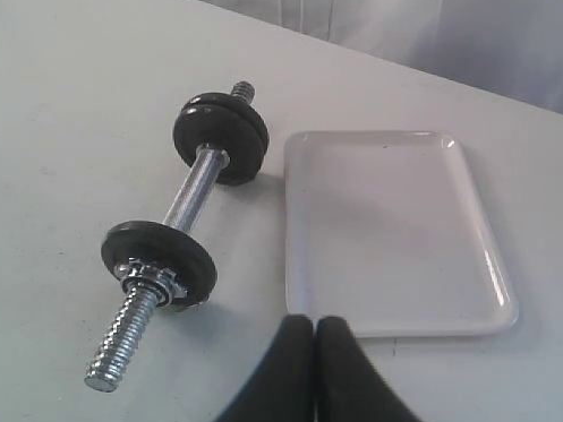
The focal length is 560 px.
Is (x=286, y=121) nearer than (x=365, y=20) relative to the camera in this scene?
Yes

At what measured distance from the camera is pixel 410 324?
1.477ft

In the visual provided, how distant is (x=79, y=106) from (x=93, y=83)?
0.145 ft

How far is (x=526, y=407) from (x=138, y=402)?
0.282m

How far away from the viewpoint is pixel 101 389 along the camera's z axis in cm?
36.9

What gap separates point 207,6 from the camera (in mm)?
780

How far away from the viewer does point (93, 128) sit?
61.2cm

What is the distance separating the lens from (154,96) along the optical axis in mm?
649

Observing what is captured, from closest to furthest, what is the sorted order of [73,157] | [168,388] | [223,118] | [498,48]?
[168,388]
[223,118]
[73,157]
[498,48]

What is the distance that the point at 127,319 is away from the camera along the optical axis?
1.258ft

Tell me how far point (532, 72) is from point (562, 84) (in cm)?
3.8

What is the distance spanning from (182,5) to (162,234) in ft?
1.627

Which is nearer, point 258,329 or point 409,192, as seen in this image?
point 258,329

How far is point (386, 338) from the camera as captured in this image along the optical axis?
17.46 inches

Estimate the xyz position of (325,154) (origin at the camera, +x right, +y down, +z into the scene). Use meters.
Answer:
(0.047, -0.060, 0.585)

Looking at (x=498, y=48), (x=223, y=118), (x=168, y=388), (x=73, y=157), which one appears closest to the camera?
(x=168, y=388)

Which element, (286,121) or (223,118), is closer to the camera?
(223,118)

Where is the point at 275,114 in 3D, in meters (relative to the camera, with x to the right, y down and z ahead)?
(-0.006, -0.109, 0.630)

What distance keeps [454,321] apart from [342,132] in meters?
0.240

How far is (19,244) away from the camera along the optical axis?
1.671 ft

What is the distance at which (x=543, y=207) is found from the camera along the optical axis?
1.767 feet

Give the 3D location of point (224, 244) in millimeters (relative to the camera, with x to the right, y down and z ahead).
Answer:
(-51, 31, 508)

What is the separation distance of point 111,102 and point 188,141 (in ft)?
0.565
